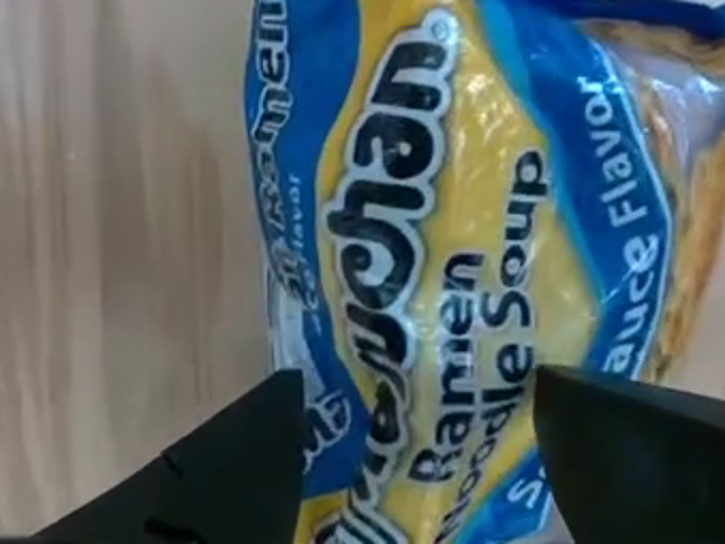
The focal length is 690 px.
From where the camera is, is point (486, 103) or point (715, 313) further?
point (715, 313)

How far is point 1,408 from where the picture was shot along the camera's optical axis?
0.137 metres

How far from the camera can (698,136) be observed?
4.58 inches

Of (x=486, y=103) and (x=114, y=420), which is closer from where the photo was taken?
(x=486, y=103)

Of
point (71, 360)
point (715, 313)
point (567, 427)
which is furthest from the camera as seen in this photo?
point (715, 313)

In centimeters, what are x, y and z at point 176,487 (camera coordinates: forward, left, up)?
(6.7, 1.8, -2.1)

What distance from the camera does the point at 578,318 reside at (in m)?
0.107

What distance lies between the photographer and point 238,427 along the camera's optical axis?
0.267ft

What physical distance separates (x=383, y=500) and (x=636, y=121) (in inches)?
2.78

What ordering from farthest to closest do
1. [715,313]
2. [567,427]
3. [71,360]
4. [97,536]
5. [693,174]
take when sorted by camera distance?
[715,313] > [71,360] > [693,174] > [567,427] > [97,536]

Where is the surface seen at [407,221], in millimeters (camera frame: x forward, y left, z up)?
(96, -6, 7)

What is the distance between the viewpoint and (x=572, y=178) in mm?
103

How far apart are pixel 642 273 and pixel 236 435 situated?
0.070 metres

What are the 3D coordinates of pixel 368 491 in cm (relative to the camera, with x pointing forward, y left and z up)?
(10.9, -0.1, -3.5)

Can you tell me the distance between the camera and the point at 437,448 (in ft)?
0.346

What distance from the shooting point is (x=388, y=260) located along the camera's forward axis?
9.7cm

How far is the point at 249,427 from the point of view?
0.082 meters

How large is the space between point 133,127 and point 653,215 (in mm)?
92

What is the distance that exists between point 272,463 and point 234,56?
81 mm

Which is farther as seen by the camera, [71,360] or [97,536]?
[71,360]

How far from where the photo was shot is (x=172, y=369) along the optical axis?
0.146 metres

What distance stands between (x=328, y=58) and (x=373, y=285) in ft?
0.105
